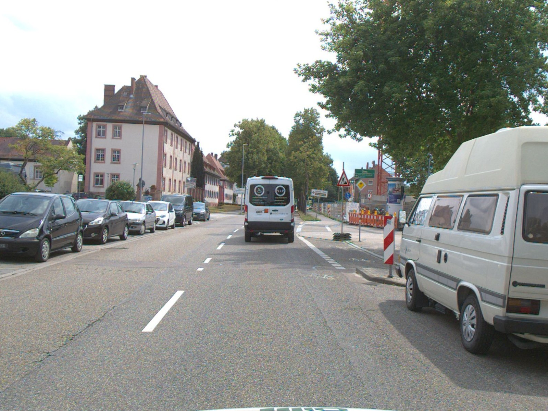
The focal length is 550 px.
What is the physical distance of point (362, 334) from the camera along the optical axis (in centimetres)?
680

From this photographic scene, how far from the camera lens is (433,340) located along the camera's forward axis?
259 inches

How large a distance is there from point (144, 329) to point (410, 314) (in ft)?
12.8

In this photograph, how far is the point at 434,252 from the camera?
7.71m

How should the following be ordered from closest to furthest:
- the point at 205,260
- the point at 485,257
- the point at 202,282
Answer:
1. the point at 485,257
2. the point at 202,282
3. the point at 205,260

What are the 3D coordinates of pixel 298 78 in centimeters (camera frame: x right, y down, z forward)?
(88, -438, 1993)

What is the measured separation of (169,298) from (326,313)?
2600mm

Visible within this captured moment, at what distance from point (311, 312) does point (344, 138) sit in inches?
565

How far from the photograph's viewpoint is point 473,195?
689 cm

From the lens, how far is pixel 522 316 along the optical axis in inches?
215

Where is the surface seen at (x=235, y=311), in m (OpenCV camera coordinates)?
(-0.55, 1.46, 7.98)

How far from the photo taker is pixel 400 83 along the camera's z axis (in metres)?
18.2

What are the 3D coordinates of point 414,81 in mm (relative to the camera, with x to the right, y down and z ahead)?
(5653, -4738, 22153)

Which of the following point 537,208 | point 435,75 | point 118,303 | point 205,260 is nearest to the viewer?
point 537,208

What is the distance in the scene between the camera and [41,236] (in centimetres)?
1306

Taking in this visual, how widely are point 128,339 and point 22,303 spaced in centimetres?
284

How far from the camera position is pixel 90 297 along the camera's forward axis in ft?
29.1

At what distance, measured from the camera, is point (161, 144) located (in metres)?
78.1

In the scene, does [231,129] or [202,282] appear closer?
[202,282]

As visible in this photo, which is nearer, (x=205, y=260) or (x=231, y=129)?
(x=205, y=260)

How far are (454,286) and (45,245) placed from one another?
9.98 m

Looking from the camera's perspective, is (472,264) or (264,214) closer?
(472,264)

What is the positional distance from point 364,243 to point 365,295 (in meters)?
14.6
